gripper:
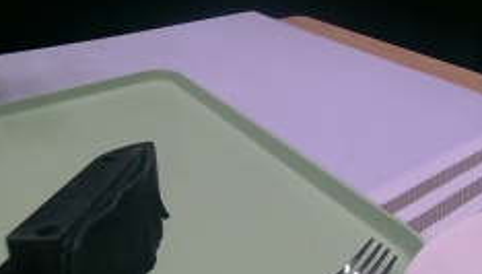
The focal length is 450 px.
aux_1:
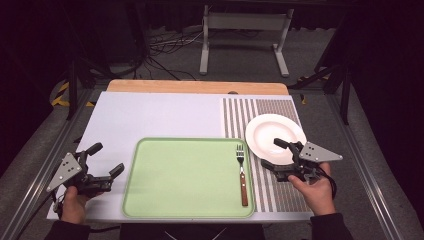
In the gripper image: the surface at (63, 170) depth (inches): 14
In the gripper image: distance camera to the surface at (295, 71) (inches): 21
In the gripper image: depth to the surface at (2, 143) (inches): 16
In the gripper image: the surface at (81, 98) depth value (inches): 19
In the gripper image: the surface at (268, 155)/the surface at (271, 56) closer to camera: surface at (268, 155)
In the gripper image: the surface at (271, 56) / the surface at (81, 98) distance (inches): 9
